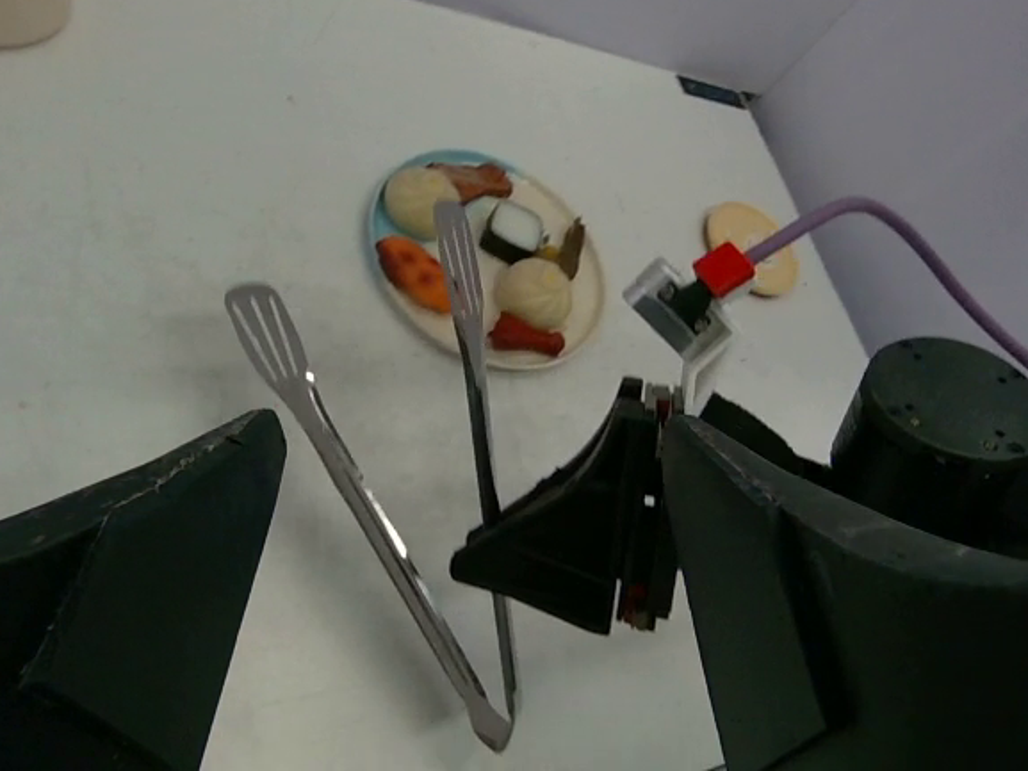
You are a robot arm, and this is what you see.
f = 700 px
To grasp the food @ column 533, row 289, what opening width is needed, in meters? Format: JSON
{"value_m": 0.057}
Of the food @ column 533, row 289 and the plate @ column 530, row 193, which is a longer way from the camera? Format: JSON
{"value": "plate"}
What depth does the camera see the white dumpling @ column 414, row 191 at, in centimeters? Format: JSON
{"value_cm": 52.1}
